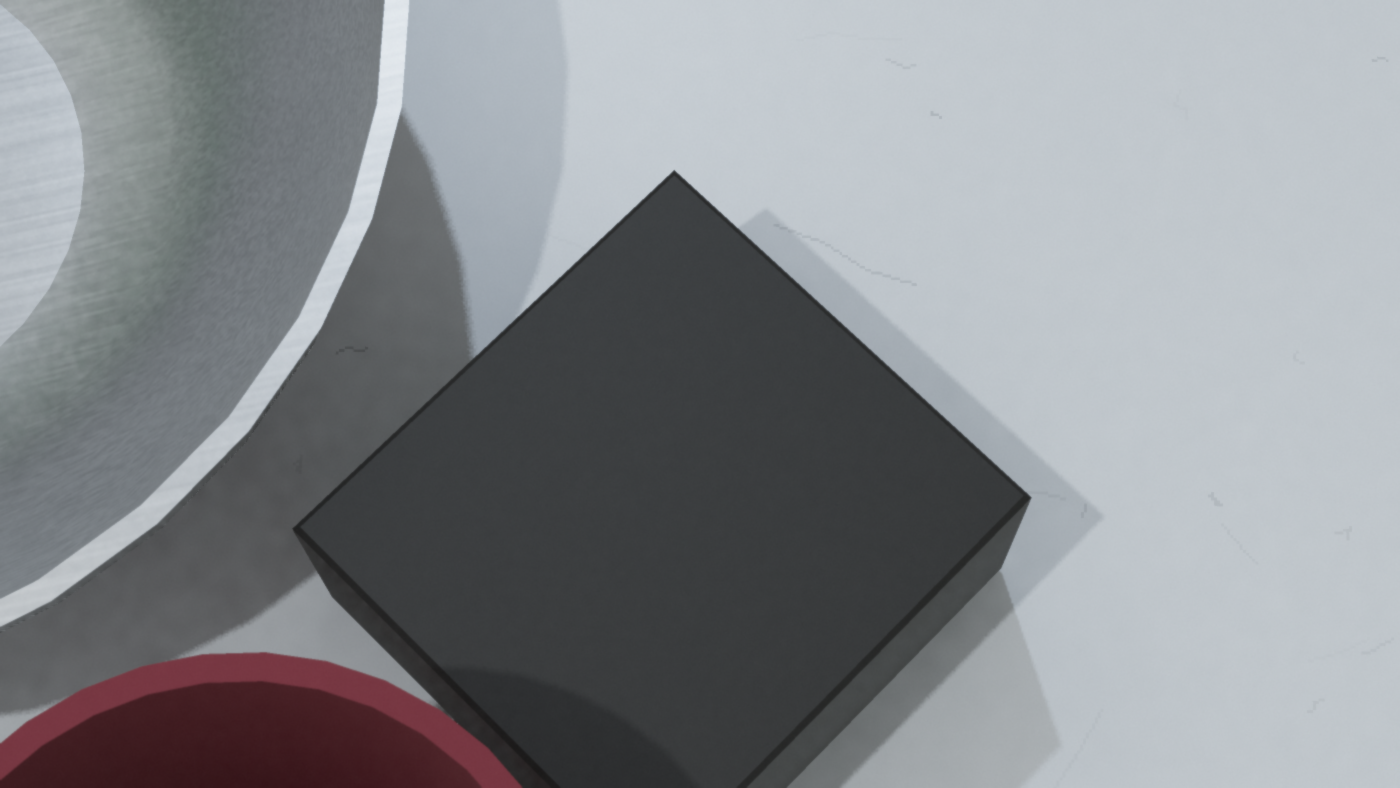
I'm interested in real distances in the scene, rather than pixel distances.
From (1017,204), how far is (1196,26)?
3.9 cm

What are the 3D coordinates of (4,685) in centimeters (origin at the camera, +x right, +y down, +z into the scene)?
(-9.4, 3.9, 36.3)

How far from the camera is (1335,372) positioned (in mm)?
375

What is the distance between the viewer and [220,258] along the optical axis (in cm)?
36.6

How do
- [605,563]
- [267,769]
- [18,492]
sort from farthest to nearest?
1. [18,492]
2. [605,563]
3. [267,769]

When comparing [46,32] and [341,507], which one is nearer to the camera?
[341,507]

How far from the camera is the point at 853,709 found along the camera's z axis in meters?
0.351

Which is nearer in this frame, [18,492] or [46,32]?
[18,492]

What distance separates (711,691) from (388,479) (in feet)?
0.157

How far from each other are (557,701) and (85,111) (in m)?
0.121

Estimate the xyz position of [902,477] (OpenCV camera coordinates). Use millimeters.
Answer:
(25, 10, 331)

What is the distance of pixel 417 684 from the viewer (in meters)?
0.362

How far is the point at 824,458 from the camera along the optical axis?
1.090 ft

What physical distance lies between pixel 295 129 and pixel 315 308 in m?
0.050

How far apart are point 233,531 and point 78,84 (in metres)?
0.070

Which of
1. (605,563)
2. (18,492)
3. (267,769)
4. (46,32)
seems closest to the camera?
(267,769)

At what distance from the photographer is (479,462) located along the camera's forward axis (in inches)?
13.08

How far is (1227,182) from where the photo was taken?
384 millimetres

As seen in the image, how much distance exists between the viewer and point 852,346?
337mm

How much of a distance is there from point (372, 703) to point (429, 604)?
56mm

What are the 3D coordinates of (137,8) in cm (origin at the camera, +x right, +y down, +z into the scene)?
(-8.1, -5.5, 38.5)

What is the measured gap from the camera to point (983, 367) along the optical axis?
0.376m

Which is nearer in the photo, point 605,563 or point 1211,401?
point 605,563
